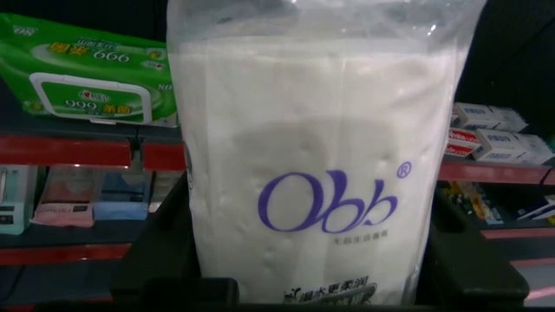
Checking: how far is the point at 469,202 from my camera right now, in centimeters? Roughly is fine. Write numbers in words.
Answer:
One hundred five centimetres
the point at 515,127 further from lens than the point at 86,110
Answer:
Yes
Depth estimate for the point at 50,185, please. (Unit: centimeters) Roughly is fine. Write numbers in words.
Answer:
Sixty-six centimetres
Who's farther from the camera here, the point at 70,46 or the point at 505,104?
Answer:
The point at 505,104
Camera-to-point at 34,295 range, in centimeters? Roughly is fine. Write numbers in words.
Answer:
Eighty-two centimetres
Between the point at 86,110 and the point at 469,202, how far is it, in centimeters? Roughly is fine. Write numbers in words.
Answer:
One hundred twenty centimetres
